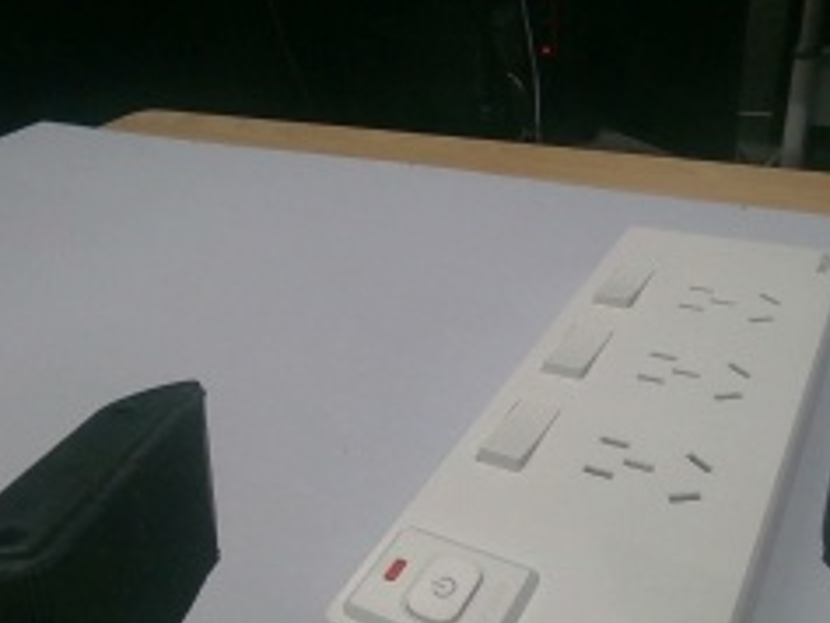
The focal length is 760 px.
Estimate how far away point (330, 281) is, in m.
0.36
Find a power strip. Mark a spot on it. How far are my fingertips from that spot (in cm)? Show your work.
Where the fingertips would meet: pixel (493, 415), depth ≈ 11.2 cm
Power strip: pixel (534, 617), depth ≈ 16.8 cm
Ahead = object depth − fingertip depth = 16.8 − 11.2 = 5.6 cm
Right of the fingertips ≈ 1.3 cm
Down from the fingertips ≈ 4.8 cm
Distance = √(ahead² + right² + down²) = √(5.6² + 1.3² + 4.8²) = 7.5 cm
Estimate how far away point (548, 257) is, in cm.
35.4
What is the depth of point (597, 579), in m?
0.17
